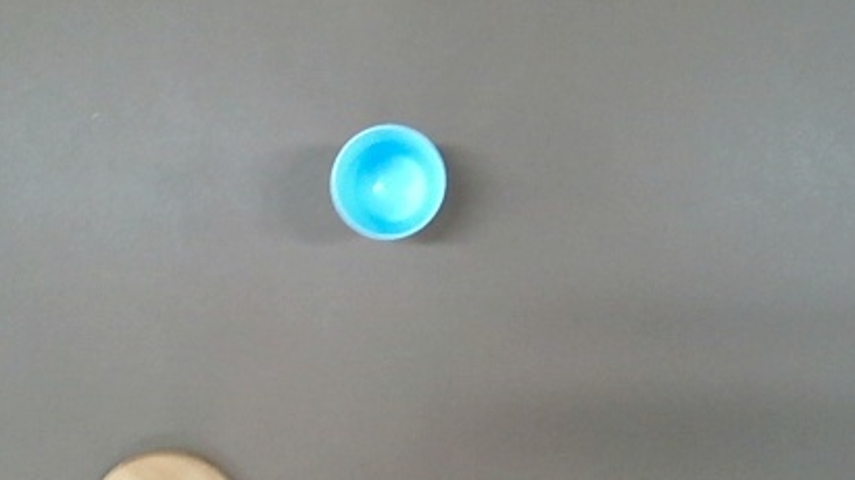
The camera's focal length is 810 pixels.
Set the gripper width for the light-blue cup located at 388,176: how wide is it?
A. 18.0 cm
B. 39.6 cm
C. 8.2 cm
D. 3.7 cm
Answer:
C. 8.2 cm
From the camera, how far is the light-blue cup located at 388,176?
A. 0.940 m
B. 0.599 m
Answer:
B. 0.599 m
